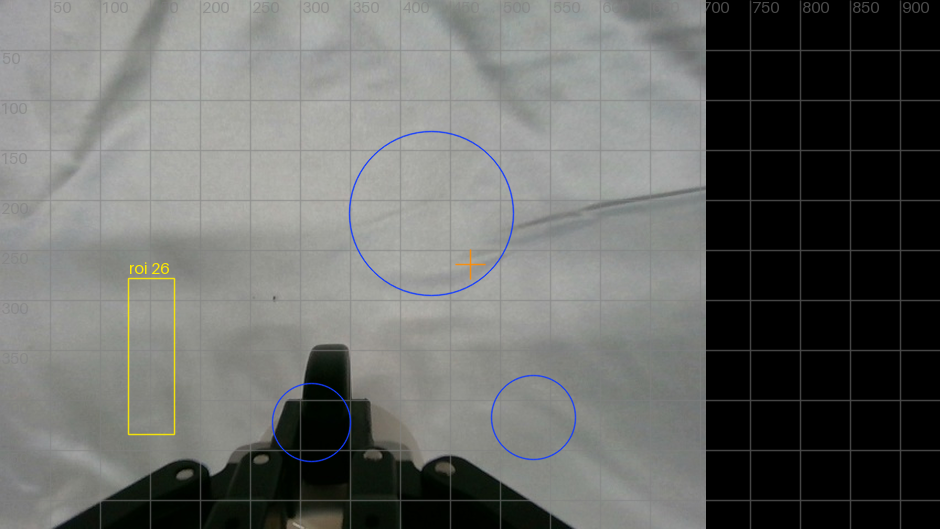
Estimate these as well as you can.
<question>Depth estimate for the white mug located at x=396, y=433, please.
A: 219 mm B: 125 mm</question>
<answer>A: 219 mm</answer>
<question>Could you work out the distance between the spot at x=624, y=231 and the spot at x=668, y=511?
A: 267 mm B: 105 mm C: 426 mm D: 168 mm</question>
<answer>D: 168 mm</answer>
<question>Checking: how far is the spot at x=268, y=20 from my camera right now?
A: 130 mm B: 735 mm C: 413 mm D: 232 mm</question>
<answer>D: 232 mm</answer>
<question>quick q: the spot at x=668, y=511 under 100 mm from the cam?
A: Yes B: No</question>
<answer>B: No</answer>
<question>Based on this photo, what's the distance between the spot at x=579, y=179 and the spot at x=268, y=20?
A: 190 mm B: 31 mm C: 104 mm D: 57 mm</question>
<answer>A: 190 mm</answer>
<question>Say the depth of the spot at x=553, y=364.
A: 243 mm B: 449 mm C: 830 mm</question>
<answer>A: 243 mm</answer>
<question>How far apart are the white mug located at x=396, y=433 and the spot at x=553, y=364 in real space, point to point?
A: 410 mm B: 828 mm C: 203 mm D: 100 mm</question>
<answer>D: 100 mm</answer>
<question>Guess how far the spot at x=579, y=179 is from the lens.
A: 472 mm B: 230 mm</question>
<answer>B: 230 mm</answer>
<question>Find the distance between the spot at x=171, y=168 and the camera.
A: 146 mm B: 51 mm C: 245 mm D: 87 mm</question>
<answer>C: 245 mm</answer>
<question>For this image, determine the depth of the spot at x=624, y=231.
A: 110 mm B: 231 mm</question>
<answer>B: 231 mm</answer>
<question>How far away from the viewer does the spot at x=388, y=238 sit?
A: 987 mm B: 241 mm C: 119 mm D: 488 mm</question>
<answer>B: 241 mm</answer>
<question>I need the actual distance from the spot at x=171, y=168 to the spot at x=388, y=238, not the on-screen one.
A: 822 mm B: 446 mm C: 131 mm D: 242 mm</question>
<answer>C: 131 mm</answer>
